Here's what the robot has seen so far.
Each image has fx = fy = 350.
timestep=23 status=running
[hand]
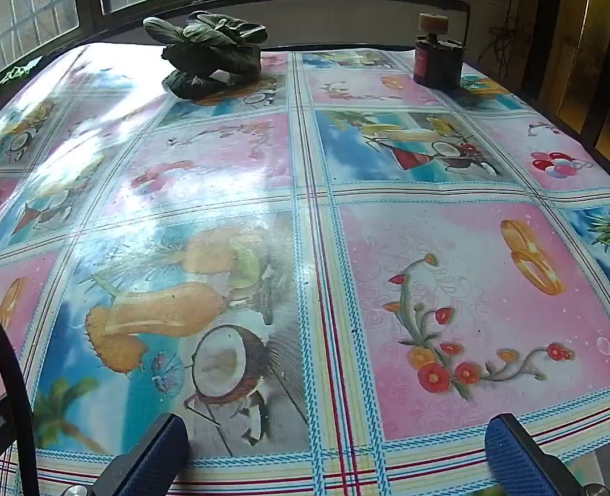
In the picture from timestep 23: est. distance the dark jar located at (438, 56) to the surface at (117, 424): 432 millimeters
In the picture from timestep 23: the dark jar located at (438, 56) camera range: 341 millimeters
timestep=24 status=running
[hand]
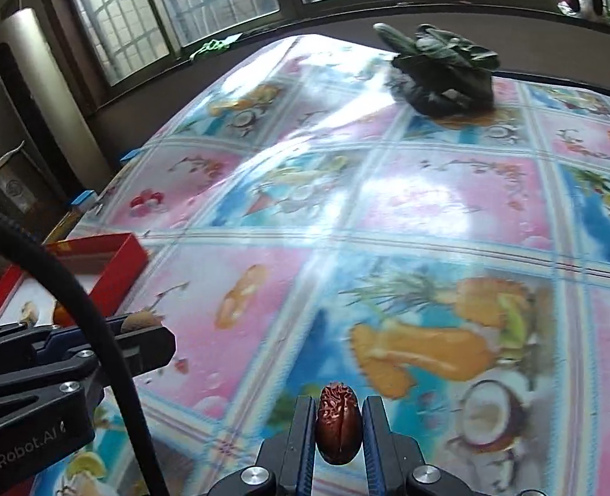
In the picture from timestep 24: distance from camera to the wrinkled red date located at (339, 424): 103 millimeters
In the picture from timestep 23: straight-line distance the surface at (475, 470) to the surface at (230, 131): 284 millimeters
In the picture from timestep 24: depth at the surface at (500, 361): 137 millimeters
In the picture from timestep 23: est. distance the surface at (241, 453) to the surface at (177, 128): 289 millimeters
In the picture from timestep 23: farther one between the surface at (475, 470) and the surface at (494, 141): the surface at (494, 141)
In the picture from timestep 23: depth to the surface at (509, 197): 197 millimeters
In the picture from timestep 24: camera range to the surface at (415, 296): 181 millimeters
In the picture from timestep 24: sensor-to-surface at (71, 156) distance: 1588 millimeters
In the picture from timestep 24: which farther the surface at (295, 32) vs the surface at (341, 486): the surface at (295, 32)
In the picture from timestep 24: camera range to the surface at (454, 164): 274 millimeters
